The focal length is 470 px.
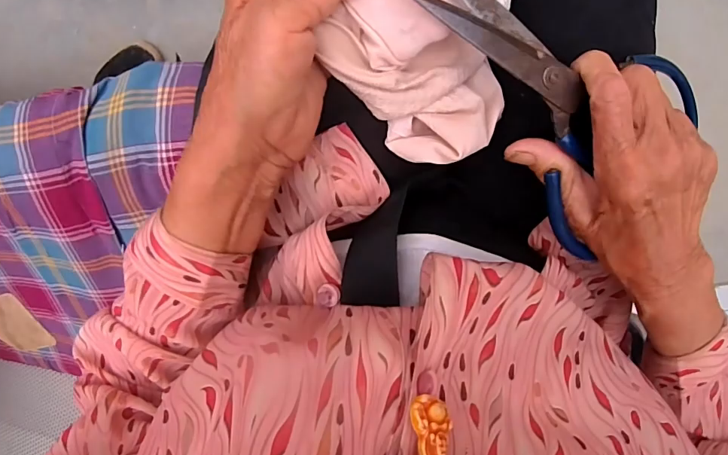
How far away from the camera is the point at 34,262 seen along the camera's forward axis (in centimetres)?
48.5

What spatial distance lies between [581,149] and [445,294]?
0.10 meters

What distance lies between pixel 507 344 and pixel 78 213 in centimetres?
42.9

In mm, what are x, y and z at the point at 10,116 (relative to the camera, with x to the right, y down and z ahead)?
(-349, -107, 350)

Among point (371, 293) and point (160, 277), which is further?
point (371, 293)

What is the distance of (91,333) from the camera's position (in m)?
0.23

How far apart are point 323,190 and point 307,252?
0.05 meters

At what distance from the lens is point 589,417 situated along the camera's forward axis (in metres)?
0.19

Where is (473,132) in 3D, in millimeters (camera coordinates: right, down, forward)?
(56, -49, 231)

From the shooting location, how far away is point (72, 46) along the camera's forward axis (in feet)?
2.12

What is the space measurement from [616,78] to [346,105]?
142 mm

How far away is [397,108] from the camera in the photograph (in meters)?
0.23

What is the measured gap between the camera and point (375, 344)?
7.47 inches

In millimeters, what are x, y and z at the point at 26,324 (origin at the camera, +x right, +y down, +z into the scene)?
(-525, 157, 572)

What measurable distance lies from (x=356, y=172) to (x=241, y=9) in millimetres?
123

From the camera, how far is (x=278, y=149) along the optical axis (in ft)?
0.65

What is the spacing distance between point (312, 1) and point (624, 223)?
17.8cm

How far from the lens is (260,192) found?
21.3 centimetres

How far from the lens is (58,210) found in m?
0.41
